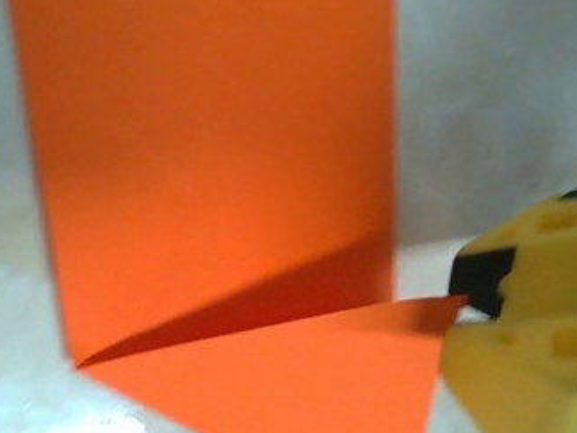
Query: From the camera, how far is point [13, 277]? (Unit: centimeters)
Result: It's 12.6 cm away.
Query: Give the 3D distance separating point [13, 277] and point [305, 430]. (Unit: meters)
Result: About 0.096 m, straight-line.
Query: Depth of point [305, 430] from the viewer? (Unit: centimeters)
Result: Close to 18.9 cm.
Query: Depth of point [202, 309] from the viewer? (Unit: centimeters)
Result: Point [202, 309] sits about 15.9 cm away.
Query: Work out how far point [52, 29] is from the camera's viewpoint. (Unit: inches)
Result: About 4.9 in from the camera.
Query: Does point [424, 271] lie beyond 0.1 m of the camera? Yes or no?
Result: Yes.
